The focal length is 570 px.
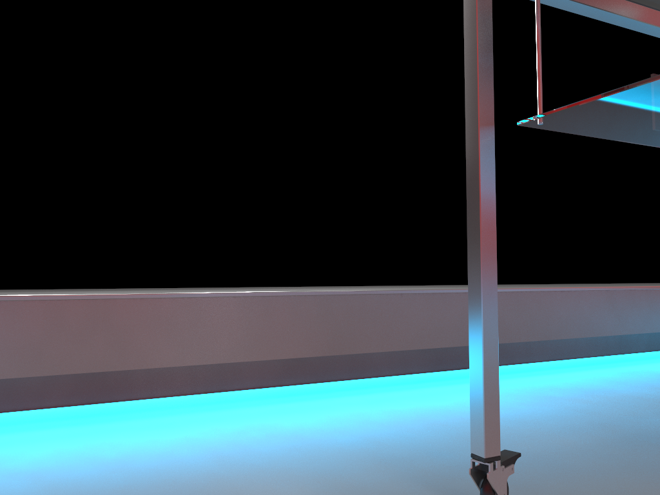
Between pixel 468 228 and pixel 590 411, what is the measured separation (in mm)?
742

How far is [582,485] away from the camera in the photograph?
78cm

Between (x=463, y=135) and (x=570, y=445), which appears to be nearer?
(x=570, y=445)

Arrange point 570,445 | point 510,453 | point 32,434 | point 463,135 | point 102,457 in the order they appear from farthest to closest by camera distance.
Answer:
point 463,135 > point 32,434 > point 570,445 > point 102,457 > point 510,453

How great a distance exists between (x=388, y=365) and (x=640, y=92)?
118 cm

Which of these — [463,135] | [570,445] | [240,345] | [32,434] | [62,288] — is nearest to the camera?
[570,445]

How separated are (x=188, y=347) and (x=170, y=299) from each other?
11cm

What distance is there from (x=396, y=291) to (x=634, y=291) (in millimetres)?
920

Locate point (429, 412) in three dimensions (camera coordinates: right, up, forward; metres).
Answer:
(0.21, -0.35, 1.20)

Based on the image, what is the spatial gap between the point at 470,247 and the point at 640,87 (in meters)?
0.24

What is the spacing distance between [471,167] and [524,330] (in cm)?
107

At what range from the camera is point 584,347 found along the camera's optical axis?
2020 millimetres

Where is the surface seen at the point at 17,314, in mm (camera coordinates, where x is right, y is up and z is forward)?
(-582, -125, 1065)

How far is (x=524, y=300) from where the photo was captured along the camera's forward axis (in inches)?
64.4

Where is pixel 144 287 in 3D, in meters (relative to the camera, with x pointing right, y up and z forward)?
(-0.63, -0.13, 1.94)

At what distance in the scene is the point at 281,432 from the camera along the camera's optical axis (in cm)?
105

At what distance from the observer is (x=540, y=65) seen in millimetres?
716

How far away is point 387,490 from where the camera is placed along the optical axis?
76cm

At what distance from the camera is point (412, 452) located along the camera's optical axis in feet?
3.05

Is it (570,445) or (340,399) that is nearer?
(570,445)

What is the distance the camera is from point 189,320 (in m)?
1.21

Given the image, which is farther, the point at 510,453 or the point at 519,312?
the point at 519,312

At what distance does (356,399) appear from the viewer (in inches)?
52.3
